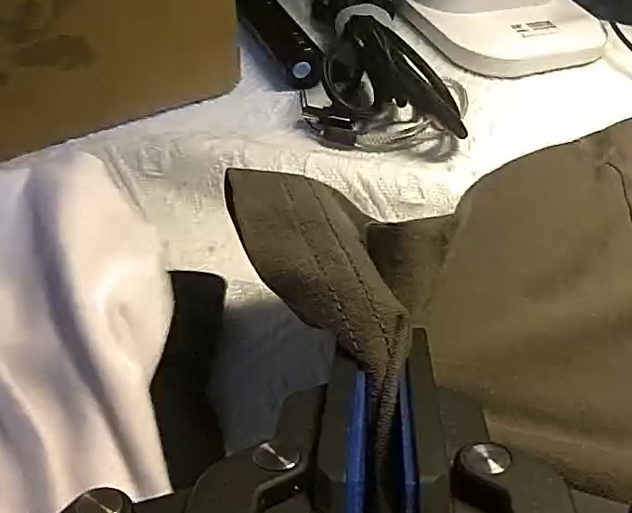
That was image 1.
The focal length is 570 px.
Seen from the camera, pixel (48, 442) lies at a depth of 12 centimetres.
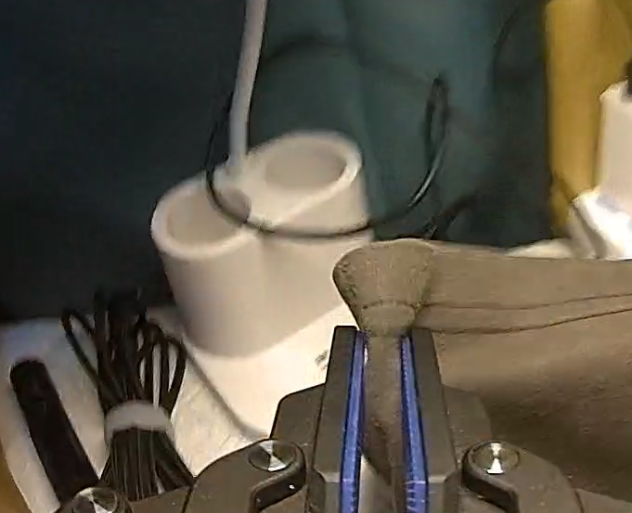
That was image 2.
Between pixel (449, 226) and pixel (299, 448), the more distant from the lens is pixel (449, 226).
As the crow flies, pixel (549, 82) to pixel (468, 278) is 14 centimetres.
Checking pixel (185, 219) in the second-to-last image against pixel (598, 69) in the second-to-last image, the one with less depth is pixel (185, 219) in the second-to-last image.
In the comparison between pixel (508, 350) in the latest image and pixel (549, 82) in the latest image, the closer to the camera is pixel (508, 350) in the latest image.
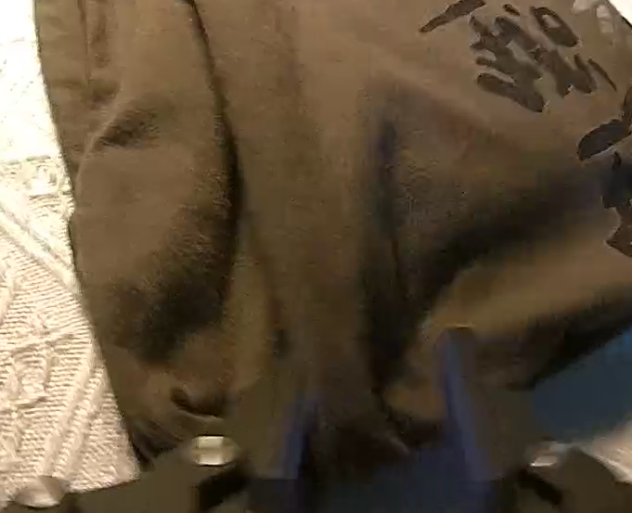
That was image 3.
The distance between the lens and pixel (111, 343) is 12 centimetres.
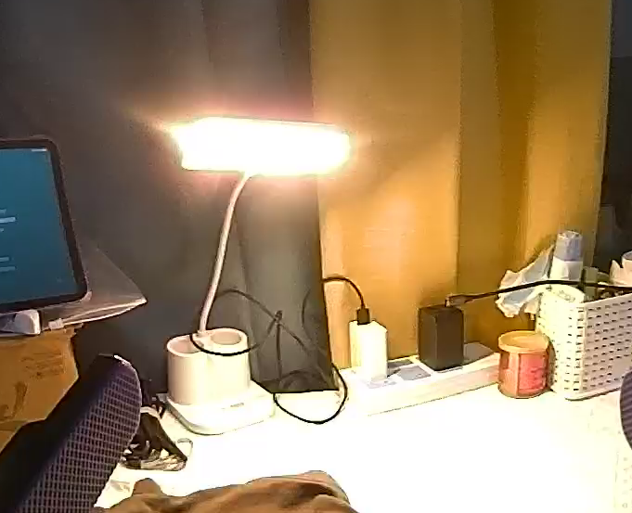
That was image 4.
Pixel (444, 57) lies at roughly 53 centimetres from the camera.
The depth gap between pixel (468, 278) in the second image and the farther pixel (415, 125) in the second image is 11 centimetres.
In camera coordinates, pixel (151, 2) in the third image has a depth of 16 centimetres.
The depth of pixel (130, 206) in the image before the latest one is 13 centimetres.
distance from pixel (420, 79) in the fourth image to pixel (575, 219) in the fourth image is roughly 24 centimetres
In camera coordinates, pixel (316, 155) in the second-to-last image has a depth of 14 centimetres.
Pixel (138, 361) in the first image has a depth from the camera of 13 centimetres.
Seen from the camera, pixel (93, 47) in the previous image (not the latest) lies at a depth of 16 centimetres.
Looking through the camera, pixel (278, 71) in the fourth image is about 54 centimetres away.
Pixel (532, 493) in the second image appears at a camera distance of 7 centimetres.
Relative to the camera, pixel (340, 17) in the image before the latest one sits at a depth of 16 centimetres.
